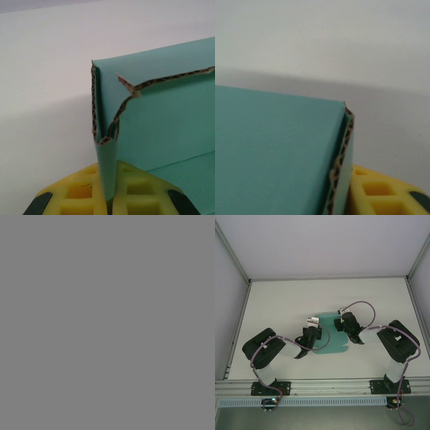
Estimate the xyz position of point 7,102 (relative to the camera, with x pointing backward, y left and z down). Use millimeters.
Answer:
(-194, 112, -5)

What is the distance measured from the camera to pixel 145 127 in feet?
0.40

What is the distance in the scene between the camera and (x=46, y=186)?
5.38 inches

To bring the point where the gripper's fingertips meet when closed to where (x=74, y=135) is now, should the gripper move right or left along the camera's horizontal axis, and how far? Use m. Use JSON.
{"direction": "left", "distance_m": 0.032}

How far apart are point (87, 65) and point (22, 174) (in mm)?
155

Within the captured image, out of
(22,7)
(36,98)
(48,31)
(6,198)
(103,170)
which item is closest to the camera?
(103,170)

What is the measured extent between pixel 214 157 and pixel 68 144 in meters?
0.13

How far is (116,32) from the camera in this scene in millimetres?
298

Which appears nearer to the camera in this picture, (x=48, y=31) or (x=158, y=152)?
(x=158, y=152)

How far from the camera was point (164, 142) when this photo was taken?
0.13m

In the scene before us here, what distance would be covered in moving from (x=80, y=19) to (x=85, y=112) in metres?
0.23

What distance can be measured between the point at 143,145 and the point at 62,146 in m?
0.07

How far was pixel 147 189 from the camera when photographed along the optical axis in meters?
0.07

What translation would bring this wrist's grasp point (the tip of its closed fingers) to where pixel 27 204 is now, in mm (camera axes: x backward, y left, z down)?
(-35, 60, 38)

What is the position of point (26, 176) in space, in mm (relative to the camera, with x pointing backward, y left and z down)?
(-141, 67, 57)

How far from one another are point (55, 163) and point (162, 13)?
13.54 inches

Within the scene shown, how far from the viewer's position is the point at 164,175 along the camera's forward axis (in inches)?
5.50

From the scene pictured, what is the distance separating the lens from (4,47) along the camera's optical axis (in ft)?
0.88

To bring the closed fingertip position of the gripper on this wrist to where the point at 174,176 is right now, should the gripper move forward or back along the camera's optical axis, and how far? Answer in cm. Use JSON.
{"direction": "forward", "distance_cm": 4.6}

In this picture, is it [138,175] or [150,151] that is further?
[150,151]

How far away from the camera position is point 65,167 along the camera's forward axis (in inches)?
5.79

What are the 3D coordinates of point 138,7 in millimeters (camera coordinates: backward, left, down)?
(-369, -66, -211)

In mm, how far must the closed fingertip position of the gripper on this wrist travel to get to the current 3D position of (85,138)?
75

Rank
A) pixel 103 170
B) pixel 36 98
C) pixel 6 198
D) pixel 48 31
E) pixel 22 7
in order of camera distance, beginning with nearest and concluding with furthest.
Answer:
pixel 103 170 < pixel 6 198 < pixel 36 98 < pixel 48 31 < pixel 22 7

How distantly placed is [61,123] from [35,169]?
0.05 m

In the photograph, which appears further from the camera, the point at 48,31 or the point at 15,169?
the point at 48,31

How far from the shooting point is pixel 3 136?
16.6cm
